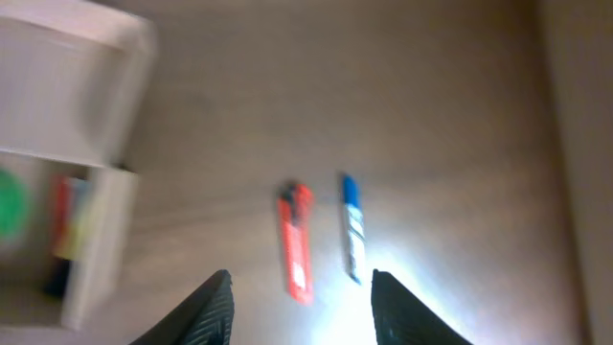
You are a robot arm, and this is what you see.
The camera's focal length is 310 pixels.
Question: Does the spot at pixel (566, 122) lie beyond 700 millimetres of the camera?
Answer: Nope.

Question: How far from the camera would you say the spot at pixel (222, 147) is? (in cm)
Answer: 38.5

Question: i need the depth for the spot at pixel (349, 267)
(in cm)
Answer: 42.3

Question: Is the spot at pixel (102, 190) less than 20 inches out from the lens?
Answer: Yep.

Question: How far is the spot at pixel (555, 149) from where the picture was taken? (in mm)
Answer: 532

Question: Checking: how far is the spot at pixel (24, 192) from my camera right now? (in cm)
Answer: 32.8

